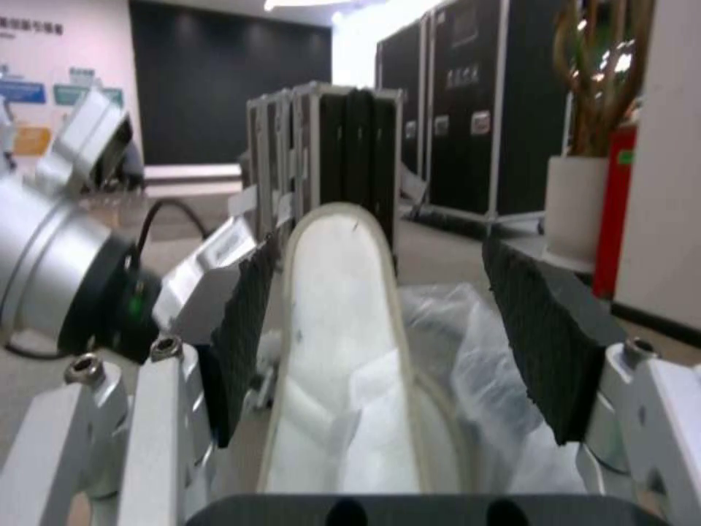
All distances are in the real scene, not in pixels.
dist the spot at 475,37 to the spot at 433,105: 19.5 inches
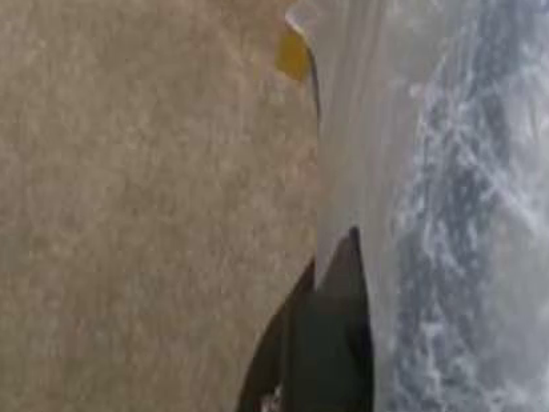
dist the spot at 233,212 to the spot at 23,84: 6.3 inches
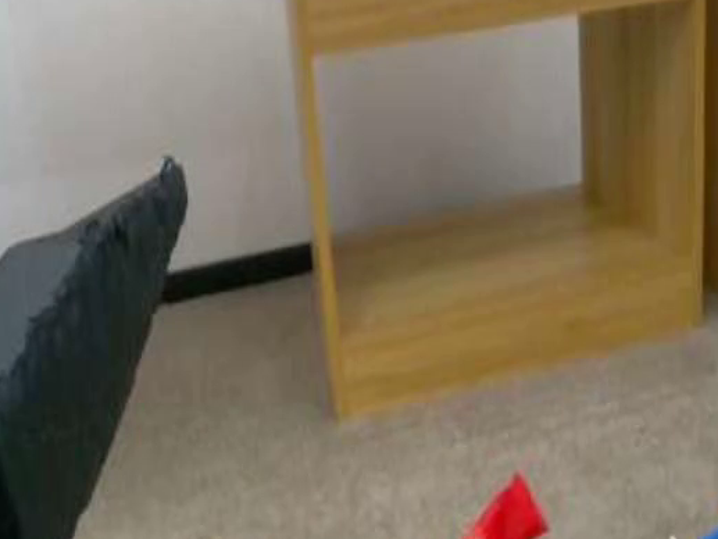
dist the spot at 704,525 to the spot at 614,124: 24.1 inches
